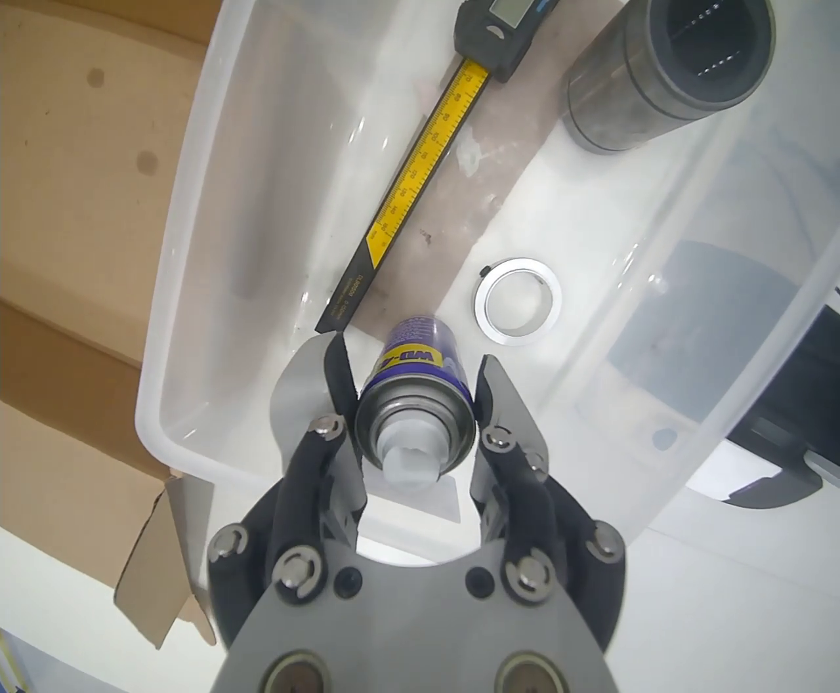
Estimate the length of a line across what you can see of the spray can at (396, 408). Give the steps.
Actual size ≈ 4.1 cm
Edge pixels: (356, 419), (467, 389)
Size in pixels = √((467 − 356)² + (419 − 389)²) = 115 px
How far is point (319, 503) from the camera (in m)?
0.075
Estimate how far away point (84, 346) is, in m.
0.205
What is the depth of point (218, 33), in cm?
7.2
